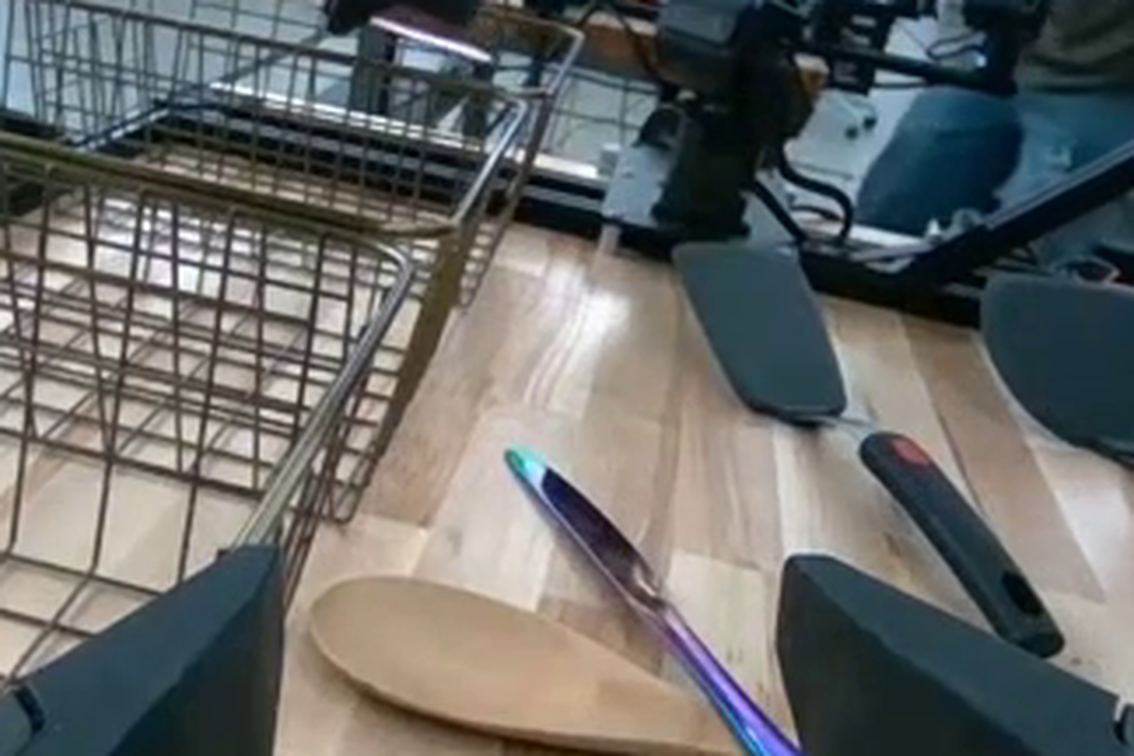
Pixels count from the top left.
Okay, and how long is the wooden spoon seen at (453, 656), in inches?
5.3

How far does the iridescent utensil seen at (586, 523) sit from the slim black utensil handle seen at (897, 463), in inches?
5.8

